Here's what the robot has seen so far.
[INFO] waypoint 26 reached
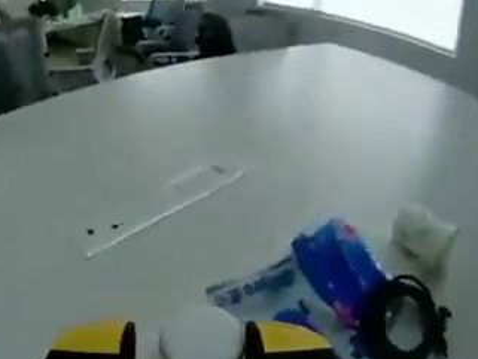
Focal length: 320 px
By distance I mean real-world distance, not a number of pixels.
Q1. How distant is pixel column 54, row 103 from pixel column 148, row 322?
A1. roughly 26.4 in

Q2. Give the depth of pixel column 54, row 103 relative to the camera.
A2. roughly 28.0 in

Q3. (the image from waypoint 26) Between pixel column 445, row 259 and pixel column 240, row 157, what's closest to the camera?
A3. pixel column 445, row 259

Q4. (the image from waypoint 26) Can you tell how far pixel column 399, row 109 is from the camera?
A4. roughly 28.7 in

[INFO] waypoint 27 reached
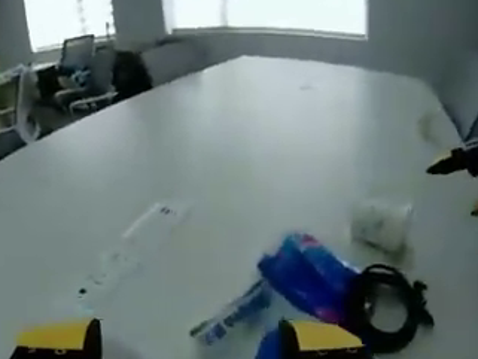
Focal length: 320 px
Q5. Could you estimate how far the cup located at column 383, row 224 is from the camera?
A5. roughly 16.2 in

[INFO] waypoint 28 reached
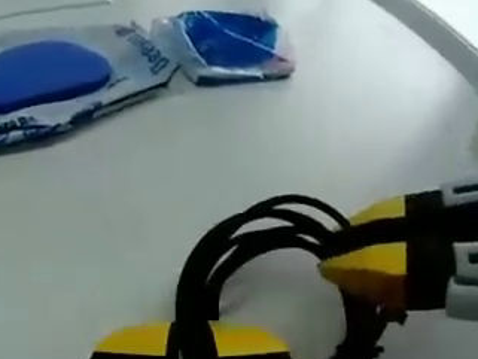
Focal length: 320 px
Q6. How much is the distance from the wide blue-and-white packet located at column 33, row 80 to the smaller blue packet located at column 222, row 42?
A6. roughly 6.9 in

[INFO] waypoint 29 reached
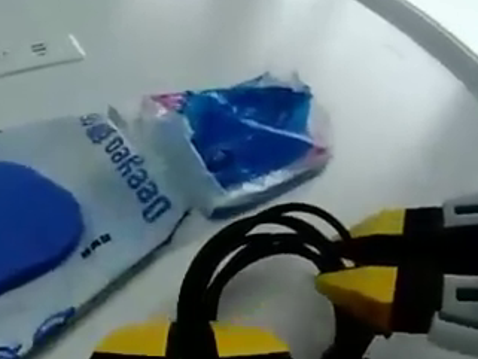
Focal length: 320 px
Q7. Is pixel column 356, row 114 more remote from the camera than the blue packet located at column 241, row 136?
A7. yes

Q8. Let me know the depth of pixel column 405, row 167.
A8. roughly 11.5 in

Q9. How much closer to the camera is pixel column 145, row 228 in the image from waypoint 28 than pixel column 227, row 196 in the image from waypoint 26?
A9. 10.9 in

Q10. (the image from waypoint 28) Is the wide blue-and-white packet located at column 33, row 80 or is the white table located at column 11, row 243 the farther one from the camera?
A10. the wide blue-and-white packet

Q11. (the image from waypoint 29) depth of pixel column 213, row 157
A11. roughly 7.8 in

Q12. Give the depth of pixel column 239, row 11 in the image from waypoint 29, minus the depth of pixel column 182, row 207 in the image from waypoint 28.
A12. 9.0 in

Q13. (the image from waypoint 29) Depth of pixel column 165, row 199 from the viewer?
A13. roughly 7.0 in

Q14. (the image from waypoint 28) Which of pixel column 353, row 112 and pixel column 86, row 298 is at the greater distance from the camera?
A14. pixel column 353, row 112

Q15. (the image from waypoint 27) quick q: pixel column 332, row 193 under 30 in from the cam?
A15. yes

